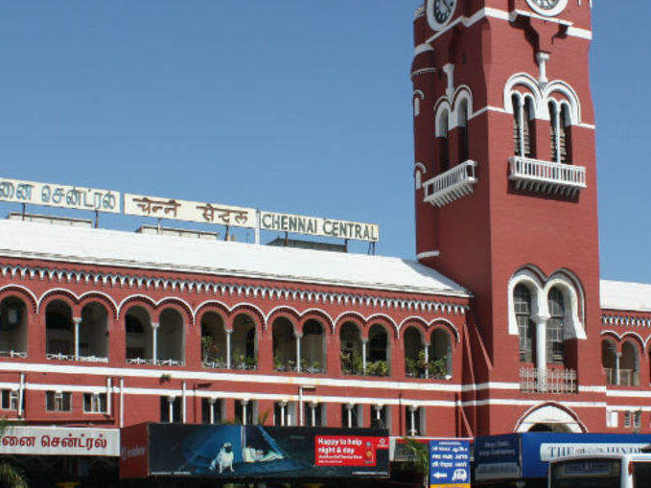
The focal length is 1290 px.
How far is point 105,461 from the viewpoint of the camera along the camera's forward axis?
42.3m

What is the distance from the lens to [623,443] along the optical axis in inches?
1674

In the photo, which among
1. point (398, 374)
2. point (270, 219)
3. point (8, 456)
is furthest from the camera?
point (270, 219)

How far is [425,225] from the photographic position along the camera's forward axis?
56194 millimetres

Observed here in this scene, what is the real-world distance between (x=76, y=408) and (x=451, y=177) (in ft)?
61.8

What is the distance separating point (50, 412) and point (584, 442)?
17932mm

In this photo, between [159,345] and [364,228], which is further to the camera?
[364,228]

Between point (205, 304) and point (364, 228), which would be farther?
point (364, 228)

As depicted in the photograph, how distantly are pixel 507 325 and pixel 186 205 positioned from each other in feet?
51.1

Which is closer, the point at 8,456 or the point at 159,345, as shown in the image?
the point at 8,456

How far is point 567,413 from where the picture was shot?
171ft

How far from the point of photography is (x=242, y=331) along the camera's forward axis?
51.7 m

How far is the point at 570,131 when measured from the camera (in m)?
54.7

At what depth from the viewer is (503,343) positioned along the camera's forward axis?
51.1m

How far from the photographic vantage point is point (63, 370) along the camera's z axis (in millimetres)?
44208

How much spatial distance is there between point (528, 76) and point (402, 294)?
10.9m

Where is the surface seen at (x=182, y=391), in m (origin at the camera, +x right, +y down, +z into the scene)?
(-5.08, 5.25, 46.08)

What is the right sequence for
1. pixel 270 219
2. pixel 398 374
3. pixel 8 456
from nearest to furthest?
pixel 8 456 < pixel 398 374 < pixel 270 219

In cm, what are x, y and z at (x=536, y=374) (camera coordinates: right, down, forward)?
(850, 525, 5180)

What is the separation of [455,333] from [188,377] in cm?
1168

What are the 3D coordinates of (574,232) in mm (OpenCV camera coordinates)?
(10519, -484, 54026)

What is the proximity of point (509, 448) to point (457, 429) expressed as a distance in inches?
327

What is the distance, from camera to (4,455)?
40.4m
